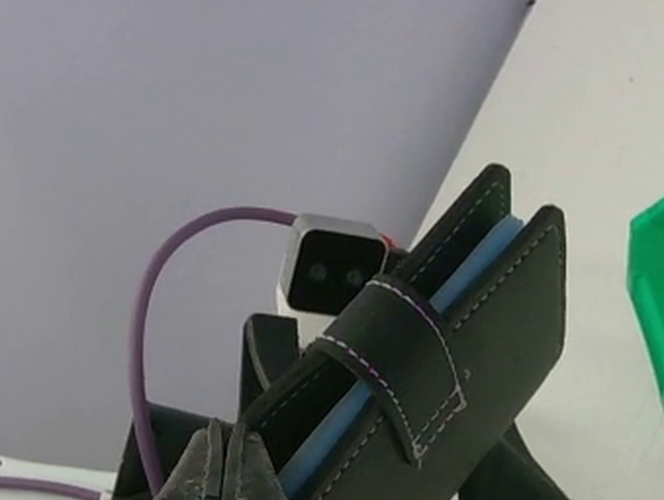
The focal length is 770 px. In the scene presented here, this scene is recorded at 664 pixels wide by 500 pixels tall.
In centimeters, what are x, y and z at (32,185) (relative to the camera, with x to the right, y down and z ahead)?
(-31.4, -6.8, 79.2)

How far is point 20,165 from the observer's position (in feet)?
2.578

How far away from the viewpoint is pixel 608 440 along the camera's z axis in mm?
544

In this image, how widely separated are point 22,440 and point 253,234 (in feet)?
1.139

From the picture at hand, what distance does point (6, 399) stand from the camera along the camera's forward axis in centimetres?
79.5

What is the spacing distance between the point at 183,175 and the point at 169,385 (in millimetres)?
238

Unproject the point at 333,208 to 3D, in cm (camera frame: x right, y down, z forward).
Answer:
(0.1, -4.7, 93.0)

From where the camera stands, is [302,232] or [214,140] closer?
[302,232]

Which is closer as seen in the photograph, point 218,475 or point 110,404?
point 218,475

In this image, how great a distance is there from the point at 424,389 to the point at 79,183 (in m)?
0.716

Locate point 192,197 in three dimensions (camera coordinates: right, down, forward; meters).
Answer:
(-0.156, -0.058, 0.861)

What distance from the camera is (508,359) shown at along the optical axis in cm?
19.2

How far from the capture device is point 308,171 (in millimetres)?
914

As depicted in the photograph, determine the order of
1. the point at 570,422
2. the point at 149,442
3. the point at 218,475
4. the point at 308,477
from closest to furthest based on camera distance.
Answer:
the point at 218,475
the point at 308,477
the point at 149,442
the point at 570,422

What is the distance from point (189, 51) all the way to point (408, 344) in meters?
0.746

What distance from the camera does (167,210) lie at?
85.1cm

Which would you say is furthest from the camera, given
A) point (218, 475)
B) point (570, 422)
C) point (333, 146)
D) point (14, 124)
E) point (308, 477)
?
point (333, 146)

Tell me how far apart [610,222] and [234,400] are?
0.465 metres

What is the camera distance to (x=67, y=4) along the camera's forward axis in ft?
2.605

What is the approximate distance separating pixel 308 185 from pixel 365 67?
0.152 meters

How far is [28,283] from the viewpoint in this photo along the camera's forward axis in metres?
0.796

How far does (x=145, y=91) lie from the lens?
32.78 inches

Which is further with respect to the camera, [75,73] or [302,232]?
[75,73]
